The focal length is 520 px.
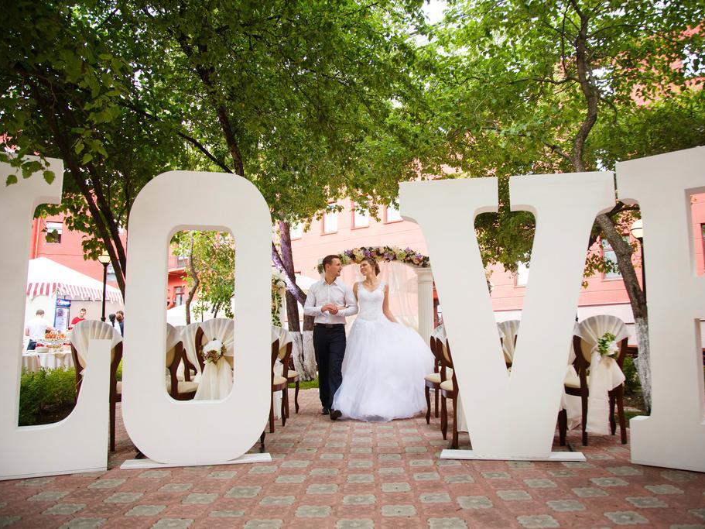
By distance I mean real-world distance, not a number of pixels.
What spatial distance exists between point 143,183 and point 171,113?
4.44 ft

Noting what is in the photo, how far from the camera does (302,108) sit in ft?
27.6

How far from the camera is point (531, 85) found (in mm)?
8871

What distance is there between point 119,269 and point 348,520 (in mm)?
6086

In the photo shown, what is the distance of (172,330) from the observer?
5.75m

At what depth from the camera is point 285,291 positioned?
12.2 metres

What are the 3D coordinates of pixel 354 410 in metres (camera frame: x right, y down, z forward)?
(0.03, 1.87, 6.68)

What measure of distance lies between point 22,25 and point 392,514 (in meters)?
4.08

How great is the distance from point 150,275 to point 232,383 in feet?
4.70

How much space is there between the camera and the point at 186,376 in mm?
6417

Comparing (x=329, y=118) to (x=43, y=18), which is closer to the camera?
(x=43, y=18)

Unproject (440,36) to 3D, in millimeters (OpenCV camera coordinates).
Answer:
(1562, -4021, 9191)

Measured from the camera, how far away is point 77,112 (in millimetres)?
7458

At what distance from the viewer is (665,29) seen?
299 inches

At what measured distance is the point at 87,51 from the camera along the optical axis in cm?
355

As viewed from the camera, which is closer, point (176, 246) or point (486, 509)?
point (486, 509)

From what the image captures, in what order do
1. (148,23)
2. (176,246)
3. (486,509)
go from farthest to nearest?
(176,246) > (148,23) > (486,509)

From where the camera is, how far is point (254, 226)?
16.3 ft

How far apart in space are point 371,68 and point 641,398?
6.46 m

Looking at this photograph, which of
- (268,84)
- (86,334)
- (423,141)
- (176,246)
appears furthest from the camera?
(176,246)

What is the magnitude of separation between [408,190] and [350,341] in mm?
2880

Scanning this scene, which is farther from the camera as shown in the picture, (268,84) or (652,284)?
(268,84)

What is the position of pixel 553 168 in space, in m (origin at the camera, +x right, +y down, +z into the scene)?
(4.11, -1.96, 10.54)
